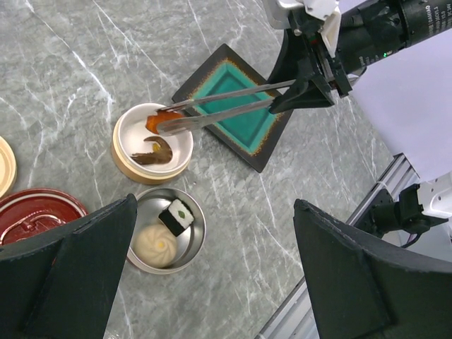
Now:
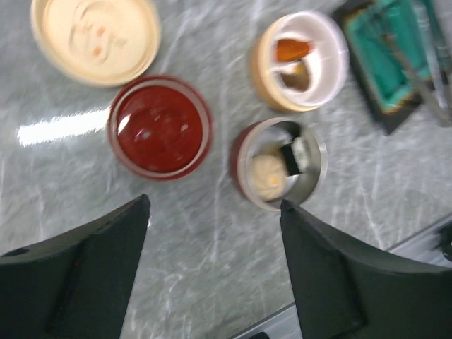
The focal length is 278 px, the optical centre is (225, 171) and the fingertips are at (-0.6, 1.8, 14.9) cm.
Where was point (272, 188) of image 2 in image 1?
[162, 252]
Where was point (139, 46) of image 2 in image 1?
out of view
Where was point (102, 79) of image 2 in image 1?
out of view
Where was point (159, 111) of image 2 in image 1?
[31, 221]
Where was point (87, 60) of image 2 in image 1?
out of view
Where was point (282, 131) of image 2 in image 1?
[159, 200]
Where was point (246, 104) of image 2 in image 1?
[122, 188]
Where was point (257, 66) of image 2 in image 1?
[116, 155]
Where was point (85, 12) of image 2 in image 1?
out of view
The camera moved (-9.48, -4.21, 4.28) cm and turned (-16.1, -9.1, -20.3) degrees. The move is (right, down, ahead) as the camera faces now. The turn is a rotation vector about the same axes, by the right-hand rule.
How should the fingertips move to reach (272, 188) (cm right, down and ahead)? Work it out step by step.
Same point in image 1: (162, 252)
Lens distortion: small
Corrected for the turn = (162, 252) rotated by (16.1, 9.1, 20.3) degrees = (198, 155)
Parallax in x = 198 − 272 = -74 px
Pixels from centre = 198 − 225 = -27 px
Depth = (focal length × move right − pixels from centre × move ahead) / parallax = (278 × (-9.48) − (-27) × 4.28) / (-74) = (-2635.44 − (-115.56)) / (-74) = -2519.88 / (-74) = 34.1 cm
Right of the camera = (x − centre x) × depth / focal length = (272 − 225) × 34.1 / 278 = 5.8 cm
Down from the camera = (y − centre y) × depth / focal length = (188 − 171) × 34.1 / 278 = 2.1 cm
From the fingertips = (right, down, depth) − fingertips = (5.8, 2.1, 34.1) − (-0.6, 1.8, 14.9) = (6.4, 0.3, 19.2) cm
Between the fingers? no
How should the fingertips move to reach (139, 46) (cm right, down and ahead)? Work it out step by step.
Same point in image 1: out of view, so can't triangulate
Depth by eye ≈ 29.9 cm
Right of the camera = (x − centre x) × depth / focal length = (139 − 225) × 29.9 / 278 = -9.2 cm
Down from the camera = (y − centre y) × depth / focal length = (46 − 171) × 29.9 / 278 = -13.4 cm
From the fingertips = (right, down, depth) − fingertips = (-9.2, -13.4, 29.9) − (-0.6, 1.8, 14.9) = (-8.6, -15.2, 15.0) cm
Between the fingers? no
